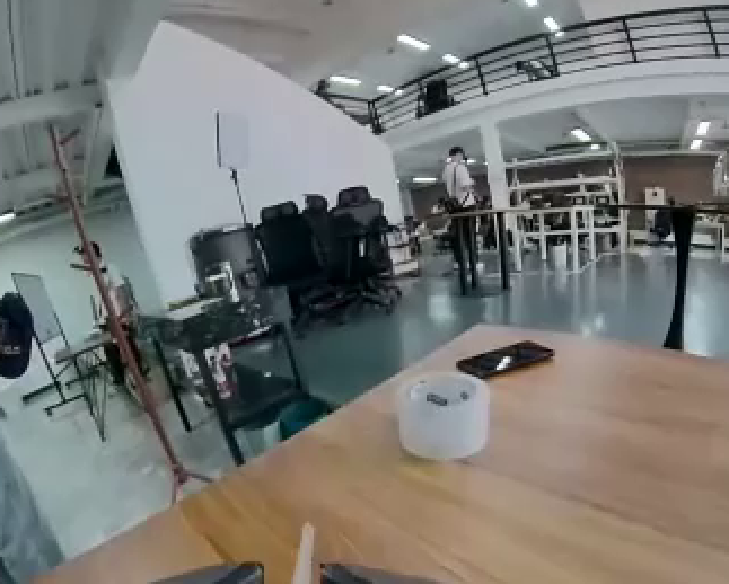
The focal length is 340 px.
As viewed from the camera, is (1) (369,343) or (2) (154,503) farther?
(1) (369,343)

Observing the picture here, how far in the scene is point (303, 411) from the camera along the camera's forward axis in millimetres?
1517

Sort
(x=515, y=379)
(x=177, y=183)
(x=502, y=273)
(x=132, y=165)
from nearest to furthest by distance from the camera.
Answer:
(x=515, y=379), (x=132, y=165), (x=177, y=183), (x=502, y=273)

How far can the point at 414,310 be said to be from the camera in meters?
2.989

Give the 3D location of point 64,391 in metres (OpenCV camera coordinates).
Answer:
(-3.631, 0.998, 3.045)

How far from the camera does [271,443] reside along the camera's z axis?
1388 mm

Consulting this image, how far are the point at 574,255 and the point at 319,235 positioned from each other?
2801mm

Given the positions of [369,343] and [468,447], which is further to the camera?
[369,343]

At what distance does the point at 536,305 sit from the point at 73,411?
4565 mm

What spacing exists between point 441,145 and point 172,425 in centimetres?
551.8

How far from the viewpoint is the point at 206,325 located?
4.147 ft

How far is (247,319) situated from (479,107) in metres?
5.204

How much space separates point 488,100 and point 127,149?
15.719 ft

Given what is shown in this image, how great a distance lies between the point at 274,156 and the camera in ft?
11.106

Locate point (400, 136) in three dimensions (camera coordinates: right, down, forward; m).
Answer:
(0.625, -2.531, 5.720)

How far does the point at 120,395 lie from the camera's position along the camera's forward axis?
290.4 centimetres

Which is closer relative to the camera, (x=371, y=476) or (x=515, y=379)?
(x=371, y=476)

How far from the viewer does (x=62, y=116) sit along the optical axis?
2174mm

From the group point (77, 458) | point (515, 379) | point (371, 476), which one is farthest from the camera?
point (77, 458)

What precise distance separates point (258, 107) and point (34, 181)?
2.721 metres

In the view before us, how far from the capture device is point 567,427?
14.88 inches

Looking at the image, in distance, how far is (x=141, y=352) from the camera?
2981 millimetres

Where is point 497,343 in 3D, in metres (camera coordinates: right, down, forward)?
(0.266, 0.093, 0.676)
